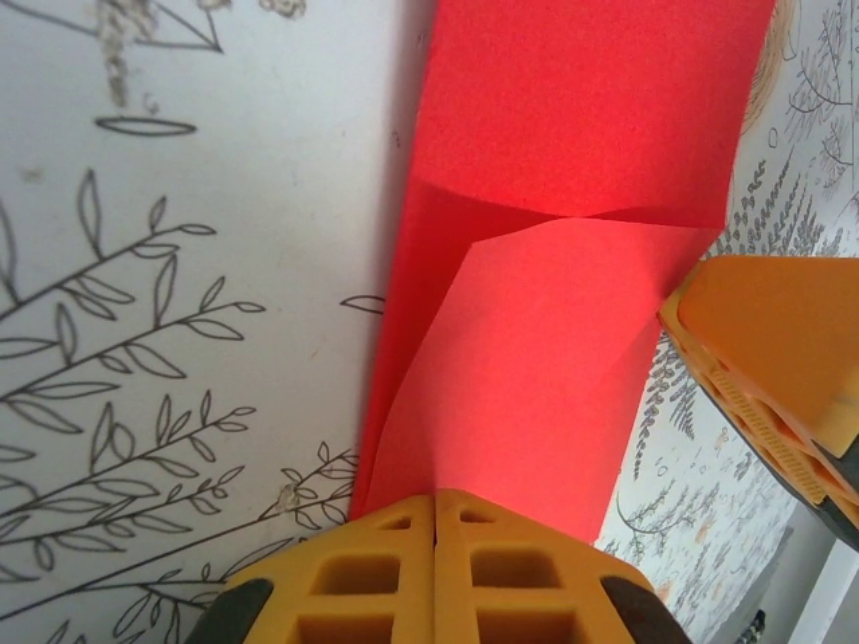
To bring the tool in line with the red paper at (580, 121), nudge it right.
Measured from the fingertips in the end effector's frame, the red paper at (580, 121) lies 2.2 cm right, 6.5 cm up and 1.8 cm forward.
